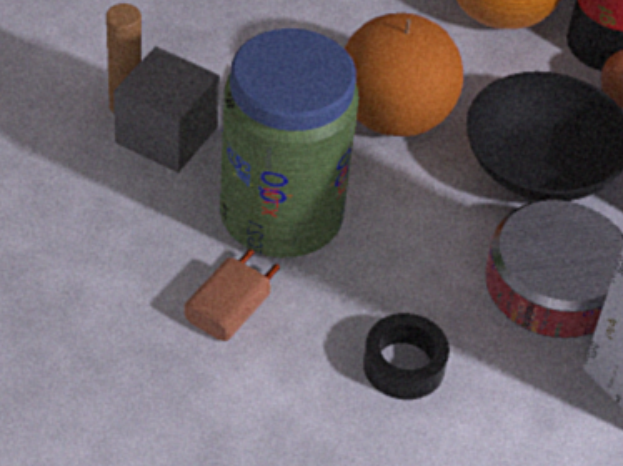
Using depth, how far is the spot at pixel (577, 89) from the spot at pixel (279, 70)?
9.6 in.

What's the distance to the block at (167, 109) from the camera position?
41.2 in.

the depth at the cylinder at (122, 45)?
41.5 in.

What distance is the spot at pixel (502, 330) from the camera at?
39.9 in.

